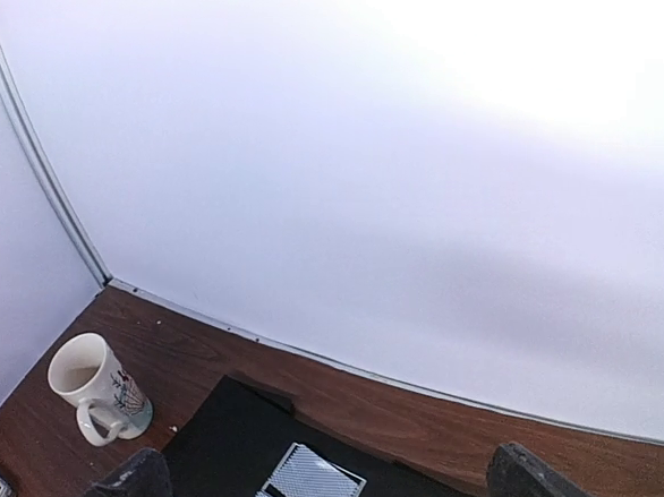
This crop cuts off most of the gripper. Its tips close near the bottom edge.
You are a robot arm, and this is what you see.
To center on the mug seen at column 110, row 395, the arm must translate left.
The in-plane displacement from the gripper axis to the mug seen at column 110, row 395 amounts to 10.0 in to the left and 8.1 in down.
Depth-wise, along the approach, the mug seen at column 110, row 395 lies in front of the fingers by 9.4 in.
